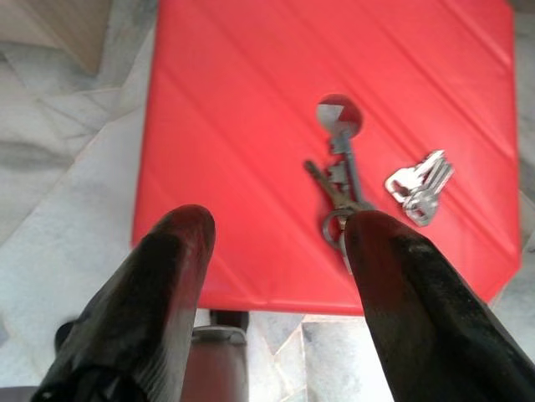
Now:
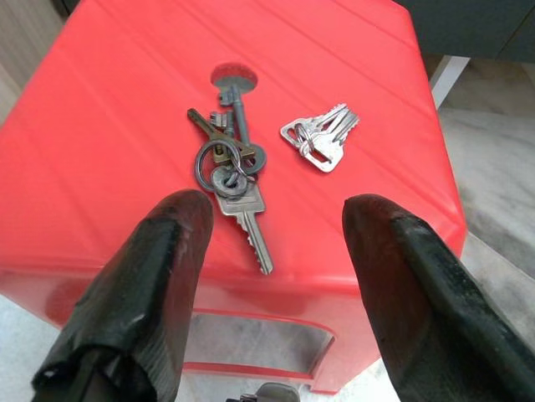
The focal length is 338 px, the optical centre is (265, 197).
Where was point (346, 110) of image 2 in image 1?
[442, 158]
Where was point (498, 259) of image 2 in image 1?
hidden
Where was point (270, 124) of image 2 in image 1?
[377, 175]
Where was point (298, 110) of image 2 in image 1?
[401, 158]
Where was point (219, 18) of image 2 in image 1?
[318, 25]
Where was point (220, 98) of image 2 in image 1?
[332, 146]
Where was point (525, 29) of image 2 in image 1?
out of view
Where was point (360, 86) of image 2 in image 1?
[456, 127]
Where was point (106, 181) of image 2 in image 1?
[248, 236]
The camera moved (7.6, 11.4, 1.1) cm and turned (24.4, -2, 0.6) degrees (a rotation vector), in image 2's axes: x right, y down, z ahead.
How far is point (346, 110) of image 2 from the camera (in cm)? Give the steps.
Same point in image 1: (442, 158)
Lens distortion: small
Corrected for the turn = (442, 158) rotated by (-24.4, 2, -0.6) degrees = (466, 304)
Shift in y = 304 - 110 = 194 px
Pixels from centre = 304 - 197 = 107 px
Depth = (focal length * move down - pixels from centre * move ahead) / shift = (338 * 11.4 - 107 * 1.1) / 194 = (3853.2 - 117.7) / 194 = 3735.5 / 194 = 19.3 cm
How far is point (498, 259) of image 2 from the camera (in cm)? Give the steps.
Same point in image 1: hidden, so can't triangulate
Estimated depth ~ 62.8 cm
